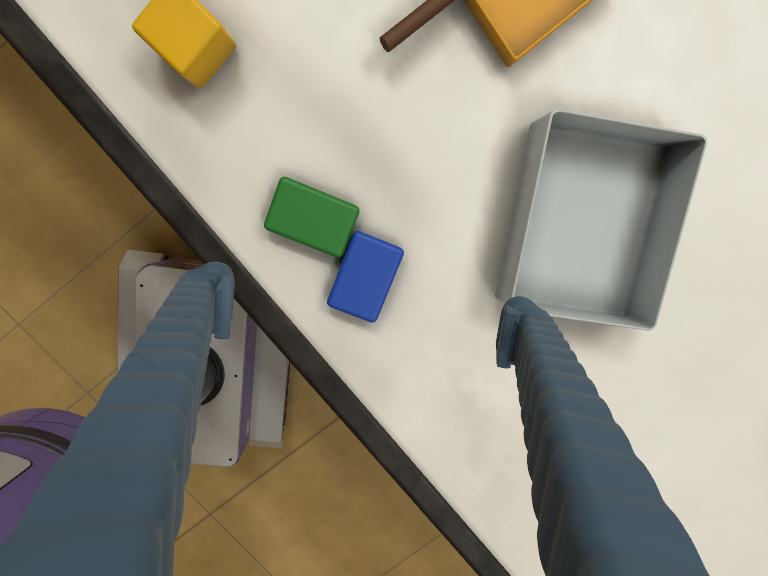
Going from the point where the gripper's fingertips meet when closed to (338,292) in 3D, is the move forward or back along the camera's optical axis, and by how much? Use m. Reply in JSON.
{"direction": "forward", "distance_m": 0.144}

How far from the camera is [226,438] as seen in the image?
1.163 m

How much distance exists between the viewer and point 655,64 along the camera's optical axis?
43.7 cm

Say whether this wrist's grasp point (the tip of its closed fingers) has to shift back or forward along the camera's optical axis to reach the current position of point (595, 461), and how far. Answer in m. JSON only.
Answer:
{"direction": "back", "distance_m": 0.200}

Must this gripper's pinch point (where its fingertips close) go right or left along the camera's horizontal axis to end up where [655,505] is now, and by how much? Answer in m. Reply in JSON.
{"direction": "right", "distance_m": 0.070}

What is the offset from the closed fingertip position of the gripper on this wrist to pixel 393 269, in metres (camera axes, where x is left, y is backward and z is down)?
(-0.022, -0.142, -0.037)

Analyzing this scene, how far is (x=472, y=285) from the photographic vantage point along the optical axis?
0.473 metres

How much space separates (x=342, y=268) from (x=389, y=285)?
54 millimetres

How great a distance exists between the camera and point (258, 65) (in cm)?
42.3

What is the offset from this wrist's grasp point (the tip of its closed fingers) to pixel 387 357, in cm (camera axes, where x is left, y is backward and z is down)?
(-1.6, -18.3, 6.5)

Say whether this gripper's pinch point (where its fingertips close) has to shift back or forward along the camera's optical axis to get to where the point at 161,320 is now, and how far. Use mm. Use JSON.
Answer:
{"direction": "back", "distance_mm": 133}

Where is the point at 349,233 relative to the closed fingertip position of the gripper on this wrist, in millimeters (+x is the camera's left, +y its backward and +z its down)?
(25, -135, -75)

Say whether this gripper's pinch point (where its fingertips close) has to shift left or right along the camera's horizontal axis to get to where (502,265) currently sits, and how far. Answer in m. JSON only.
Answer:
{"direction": "right", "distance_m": 0.144}

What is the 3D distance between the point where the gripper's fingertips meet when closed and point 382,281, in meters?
0.146

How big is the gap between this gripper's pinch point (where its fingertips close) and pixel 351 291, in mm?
147

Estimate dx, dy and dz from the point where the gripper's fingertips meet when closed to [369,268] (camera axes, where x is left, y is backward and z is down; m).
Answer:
(0.004, -0.140, -0.038)

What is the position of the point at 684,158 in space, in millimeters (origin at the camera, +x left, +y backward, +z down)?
(-310, -423, -134)

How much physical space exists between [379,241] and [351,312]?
0.084m

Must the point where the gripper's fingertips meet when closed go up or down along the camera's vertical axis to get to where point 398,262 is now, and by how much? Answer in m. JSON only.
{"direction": "up", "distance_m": 0.044}

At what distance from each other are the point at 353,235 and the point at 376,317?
94 millimetres
